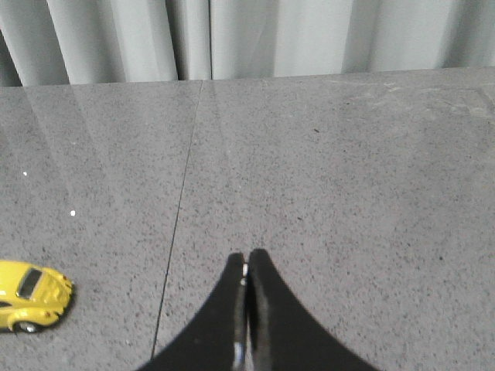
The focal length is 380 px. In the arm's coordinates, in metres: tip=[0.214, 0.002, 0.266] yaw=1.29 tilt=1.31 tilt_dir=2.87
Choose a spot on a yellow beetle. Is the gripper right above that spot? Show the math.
Yellow beetle: at (35, 293)
Where the gripper would land: below the image
Error right in the image ≈ -0.169 m
Error up in the image ≈ 0.104 m
Image right, in the arm's axes = (cos(yaw), sin(yaw)) = (cos(1.29), sin(1.29)) = (0.277, 0.961)
Image up, in the arm's axes = (-sin(yaw), cos(yaw)) = (-0.961, 0.277)
Move = error right × image right + error up × image up = -0.169 × (0.277, 0.961) + 0.104 × (-0.961, 0.277) = (-0.147, -0.134) m
New position = tip + move = (0.214, 0.002) + (-0.147, -0.134) = (0.067, -0.132) m
Distance to move = √((-0.147)² + (-0.134)²) = 0.199 m
Lined up (within 0.02 m)? 0.199 ≥ 0.02, so no
